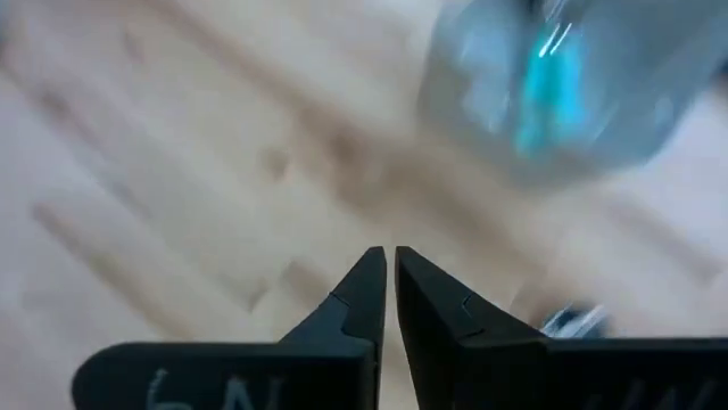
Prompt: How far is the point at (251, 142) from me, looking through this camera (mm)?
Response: 258 mm

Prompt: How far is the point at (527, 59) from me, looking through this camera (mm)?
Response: 282 mm

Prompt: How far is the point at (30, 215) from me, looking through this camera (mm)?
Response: 237 mm

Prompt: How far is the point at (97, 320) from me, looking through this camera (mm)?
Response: 222 mm

